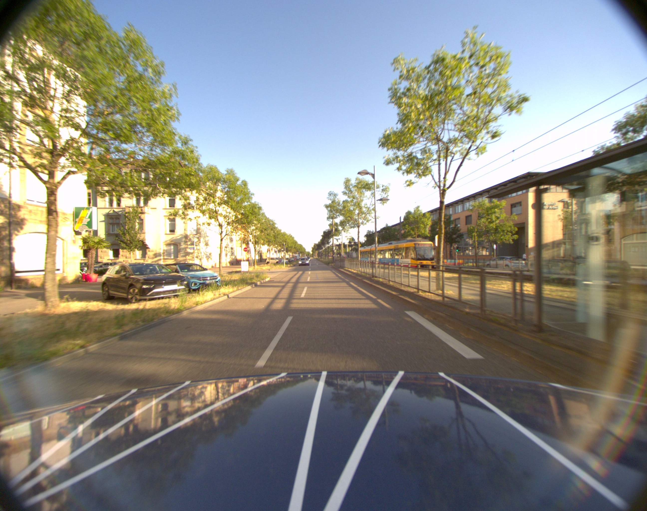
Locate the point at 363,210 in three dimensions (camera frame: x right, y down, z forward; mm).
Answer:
(3906, -4765, 22704)

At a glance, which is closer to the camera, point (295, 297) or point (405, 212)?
point (295, 297)

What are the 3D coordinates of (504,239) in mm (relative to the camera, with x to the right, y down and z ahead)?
(26947, -2729, 34122)

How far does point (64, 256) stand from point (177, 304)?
49.2 feet

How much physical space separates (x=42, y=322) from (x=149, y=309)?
7.96ft

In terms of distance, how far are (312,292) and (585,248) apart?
8.73m

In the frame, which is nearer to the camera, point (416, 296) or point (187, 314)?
point (187, 314)

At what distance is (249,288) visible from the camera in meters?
12.1

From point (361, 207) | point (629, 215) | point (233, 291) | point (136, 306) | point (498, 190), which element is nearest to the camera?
point (629, 215)

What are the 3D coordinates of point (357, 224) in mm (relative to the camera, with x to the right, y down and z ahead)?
(3360, -3475, 23597)

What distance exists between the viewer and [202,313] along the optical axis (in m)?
7.26

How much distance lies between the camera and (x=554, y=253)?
35.3m

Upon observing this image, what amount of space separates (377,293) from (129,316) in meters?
8.48

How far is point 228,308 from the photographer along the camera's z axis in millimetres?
7823

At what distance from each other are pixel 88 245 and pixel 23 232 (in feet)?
10.7

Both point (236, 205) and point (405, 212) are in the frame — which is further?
point (405, 212)

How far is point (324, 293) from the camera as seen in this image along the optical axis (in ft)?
33.4

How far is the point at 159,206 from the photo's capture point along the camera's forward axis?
3177cm

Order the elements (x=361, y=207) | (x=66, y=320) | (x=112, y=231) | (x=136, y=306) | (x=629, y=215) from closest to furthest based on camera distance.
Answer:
(x=629, y=215) → (x=66, y=320) → (x=136, y=306) → (x=361, y=207) → (x=112, y=231)

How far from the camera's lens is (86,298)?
1130 cm

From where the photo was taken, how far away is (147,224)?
3149 cm

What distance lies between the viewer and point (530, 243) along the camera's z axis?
35201mm

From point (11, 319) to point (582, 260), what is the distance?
14.1 meters
